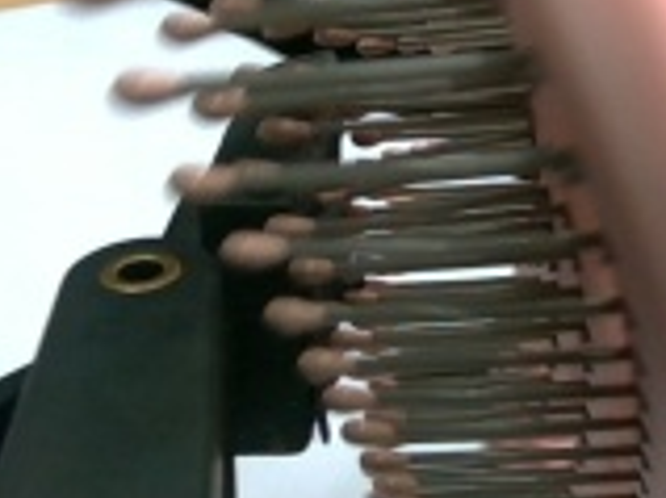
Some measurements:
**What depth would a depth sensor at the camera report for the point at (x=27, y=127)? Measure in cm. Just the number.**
40.1

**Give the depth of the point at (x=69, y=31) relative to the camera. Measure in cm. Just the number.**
49.4

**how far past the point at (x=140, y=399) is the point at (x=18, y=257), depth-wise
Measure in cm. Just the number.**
26.4

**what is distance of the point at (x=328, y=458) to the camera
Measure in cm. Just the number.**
28.8

